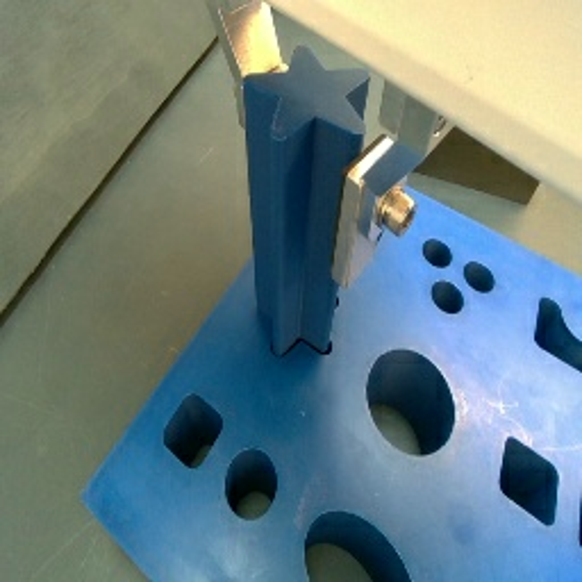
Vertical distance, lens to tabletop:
21.3 centimetres
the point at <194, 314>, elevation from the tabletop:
0.0 centimetres
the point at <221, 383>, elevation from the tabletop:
4.9 centimetres
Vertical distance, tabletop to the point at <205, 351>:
4.9 centimetres
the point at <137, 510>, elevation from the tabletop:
5.0 centimetres
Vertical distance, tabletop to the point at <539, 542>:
5.0 centimetres
